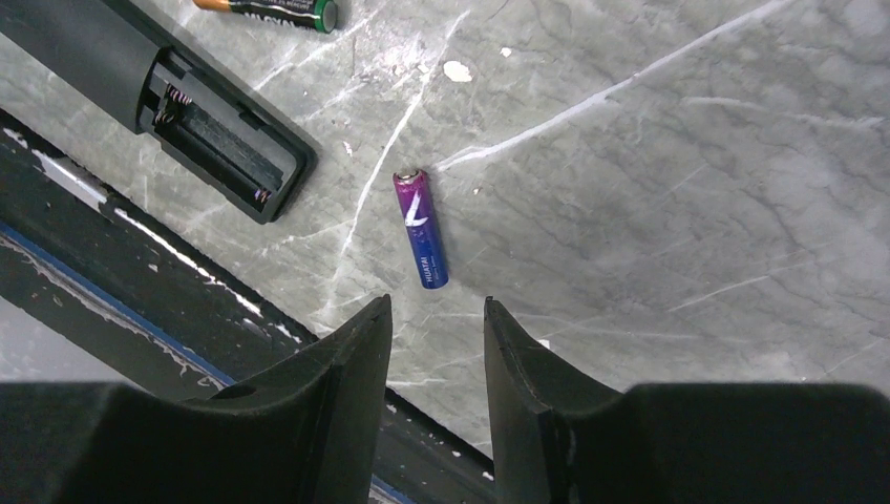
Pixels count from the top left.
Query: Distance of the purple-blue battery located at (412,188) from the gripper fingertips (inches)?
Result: Close to 1.5 inches.
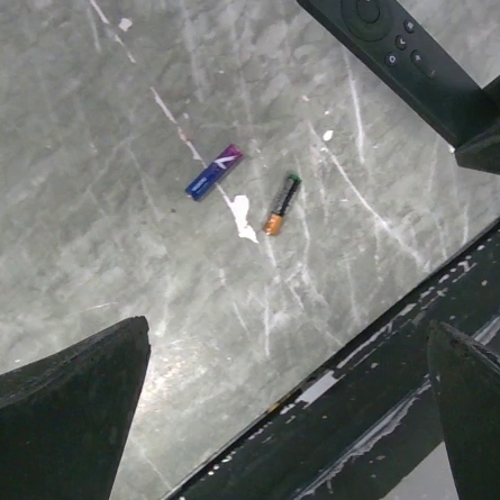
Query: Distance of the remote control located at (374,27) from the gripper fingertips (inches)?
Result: Close to 7.4 inches.
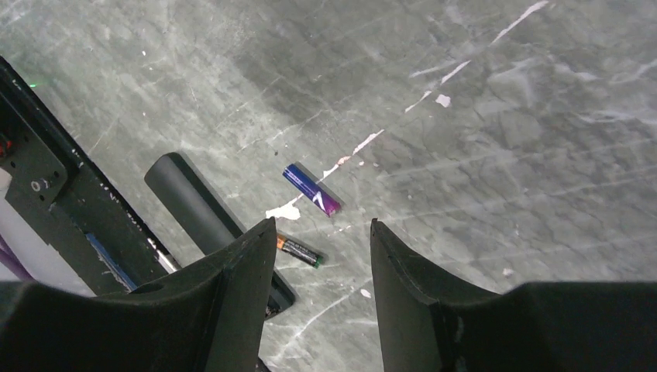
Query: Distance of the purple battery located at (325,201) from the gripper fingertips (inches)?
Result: Close to 2.8 inches.
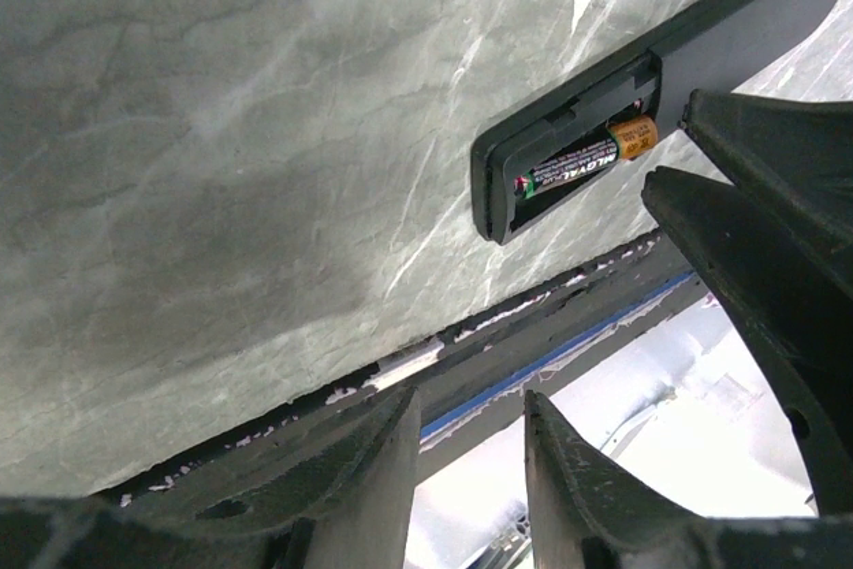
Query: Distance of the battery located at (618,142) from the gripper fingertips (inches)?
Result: Close to 3.1 inches.
